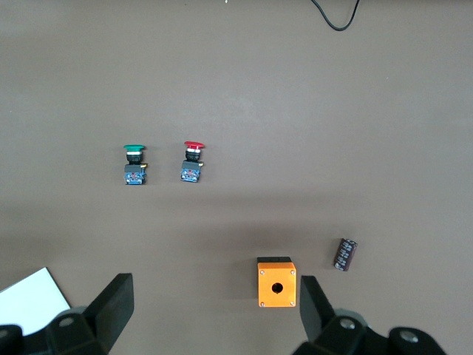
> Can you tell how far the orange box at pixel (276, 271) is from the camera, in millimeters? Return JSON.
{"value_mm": 552}
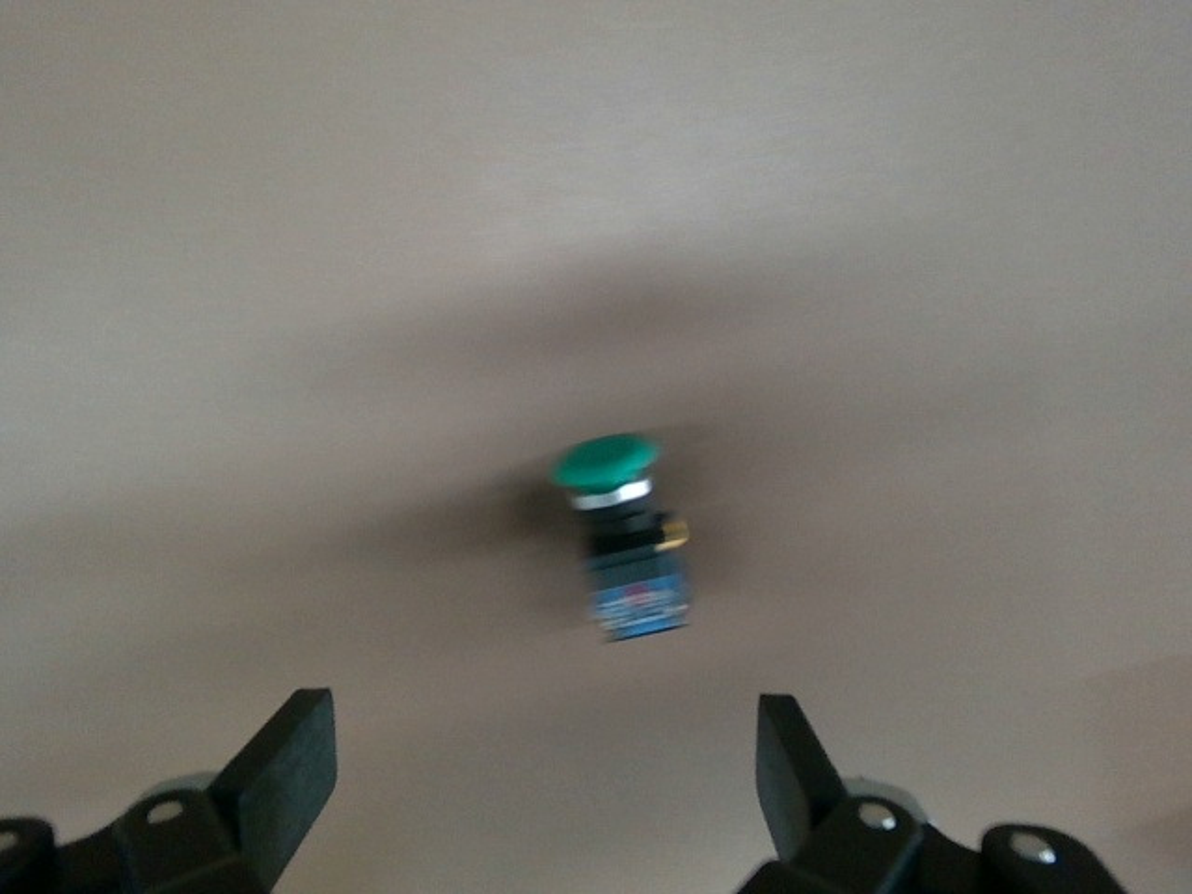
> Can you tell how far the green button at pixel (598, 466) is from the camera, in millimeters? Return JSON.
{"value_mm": 278}
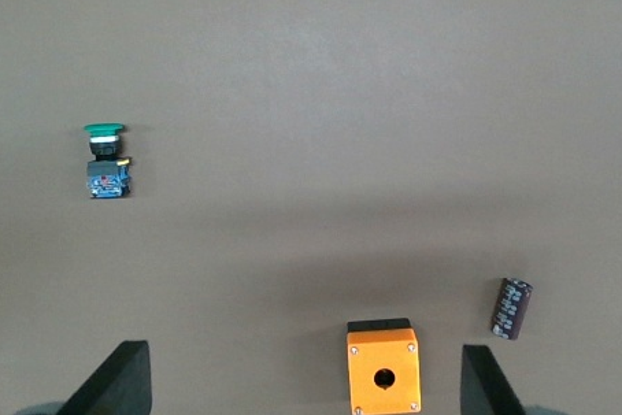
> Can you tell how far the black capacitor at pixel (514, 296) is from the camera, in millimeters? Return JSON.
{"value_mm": 584}
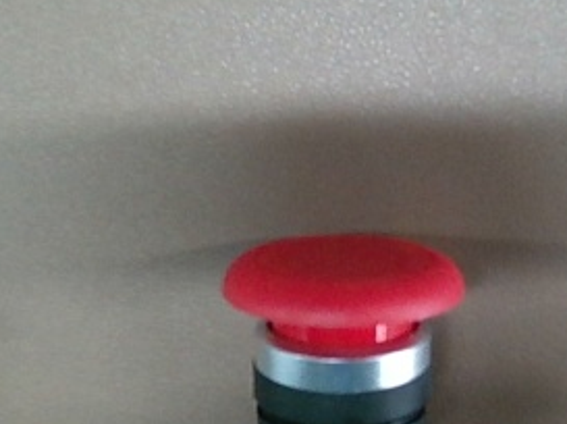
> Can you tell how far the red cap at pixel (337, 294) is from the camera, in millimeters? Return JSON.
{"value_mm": 125}
